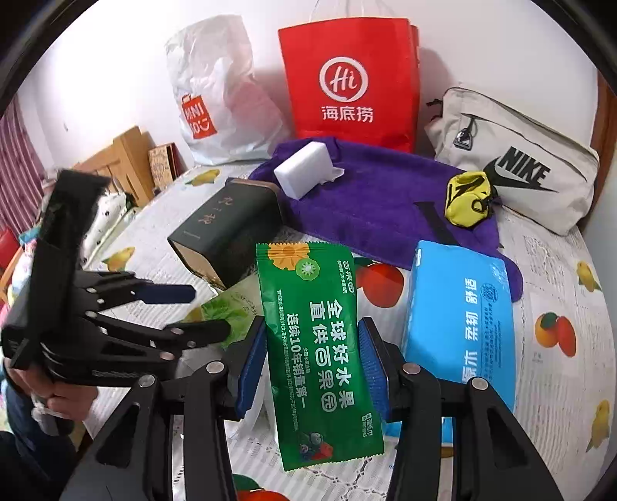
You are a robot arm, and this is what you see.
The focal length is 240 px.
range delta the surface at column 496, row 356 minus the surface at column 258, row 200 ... -13.5 cm.
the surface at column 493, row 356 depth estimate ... 11.1 cm.
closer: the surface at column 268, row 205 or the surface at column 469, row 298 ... The surface at column 469, row 298.
